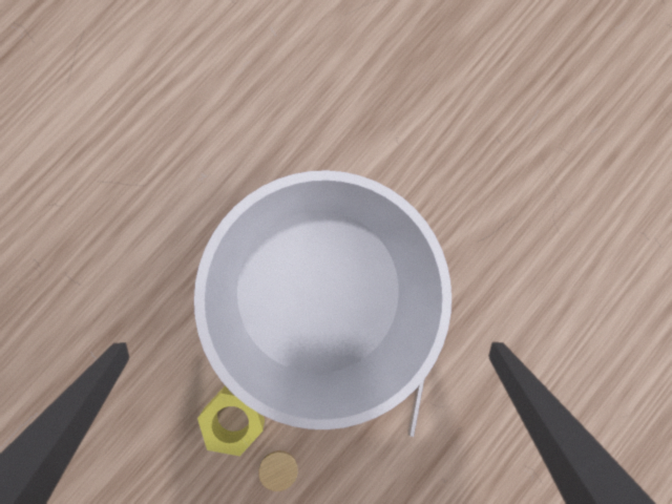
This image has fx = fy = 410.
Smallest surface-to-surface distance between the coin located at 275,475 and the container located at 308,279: 1.4 in
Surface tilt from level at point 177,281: 0°
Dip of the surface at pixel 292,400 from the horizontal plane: 85°
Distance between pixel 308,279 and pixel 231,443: 3.2 in
